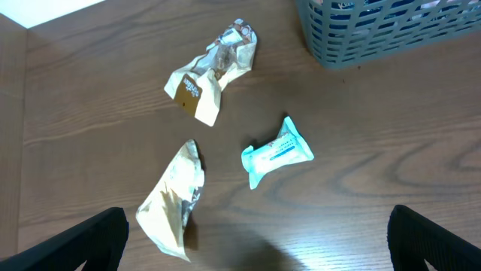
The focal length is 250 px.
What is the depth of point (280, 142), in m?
0.414
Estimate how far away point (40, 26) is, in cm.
67.3
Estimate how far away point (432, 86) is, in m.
0.424
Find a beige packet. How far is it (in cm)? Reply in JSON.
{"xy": [166, 208], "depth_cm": 42.7}
